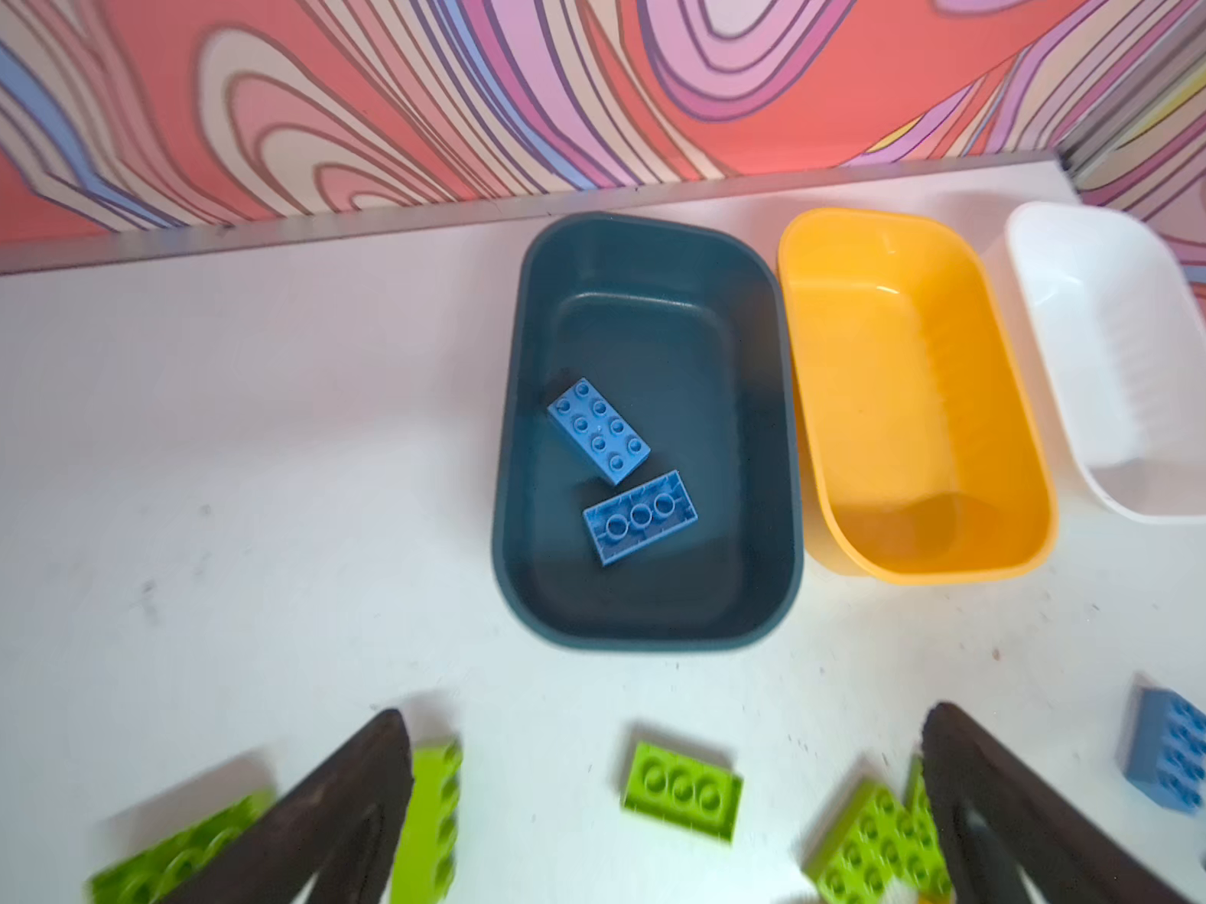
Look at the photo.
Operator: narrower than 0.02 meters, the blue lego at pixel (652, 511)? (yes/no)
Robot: No
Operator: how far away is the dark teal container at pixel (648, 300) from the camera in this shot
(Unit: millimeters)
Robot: About 381 millimeters
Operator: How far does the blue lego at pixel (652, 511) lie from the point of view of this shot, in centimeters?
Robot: About 31.7 centimeters
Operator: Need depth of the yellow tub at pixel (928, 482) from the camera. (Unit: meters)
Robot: About 0.383 meters
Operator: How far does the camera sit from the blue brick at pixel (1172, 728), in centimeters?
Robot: About 34.2 centimeters
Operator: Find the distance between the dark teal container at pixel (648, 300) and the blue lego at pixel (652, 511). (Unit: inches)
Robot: About 6.0 inches
